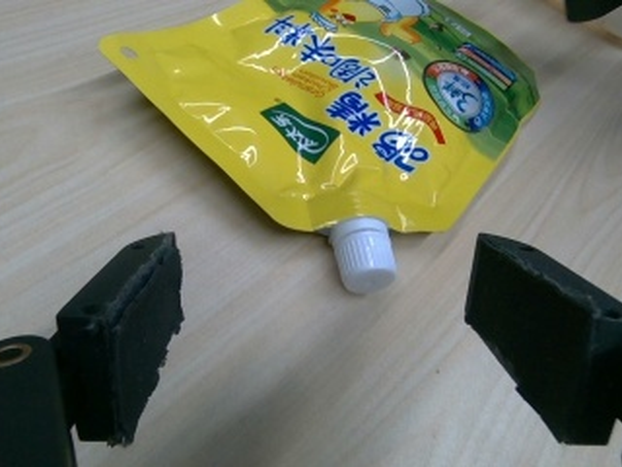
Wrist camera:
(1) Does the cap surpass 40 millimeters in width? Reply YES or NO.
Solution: NO
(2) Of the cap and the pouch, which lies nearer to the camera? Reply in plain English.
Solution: It looks like the cap is nearer.
